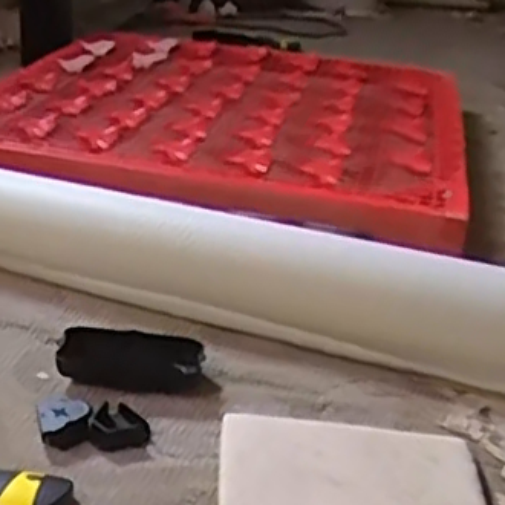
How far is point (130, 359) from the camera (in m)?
0.668
